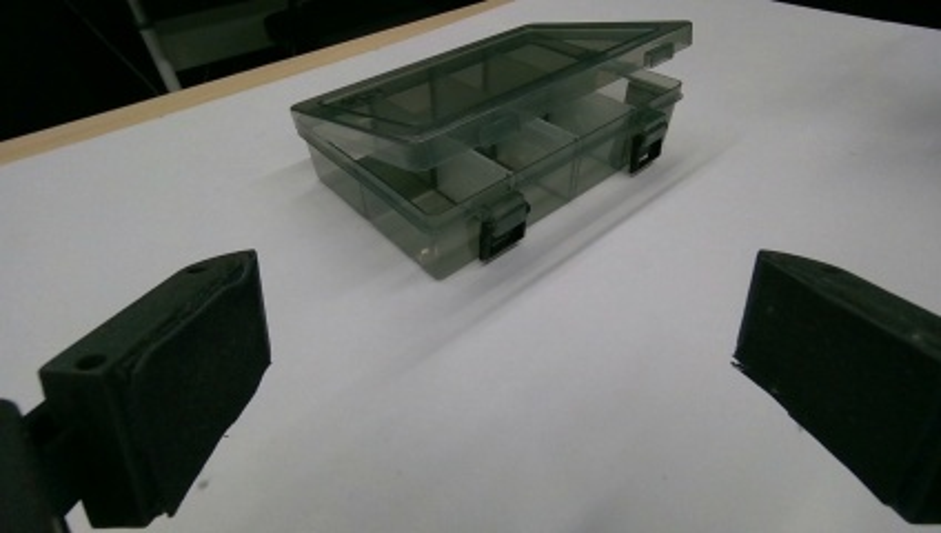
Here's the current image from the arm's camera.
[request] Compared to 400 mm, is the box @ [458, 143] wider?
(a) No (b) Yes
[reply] a
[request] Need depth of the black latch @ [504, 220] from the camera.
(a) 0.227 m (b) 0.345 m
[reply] a
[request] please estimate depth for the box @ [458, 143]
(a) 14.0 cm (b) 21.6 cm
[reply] b
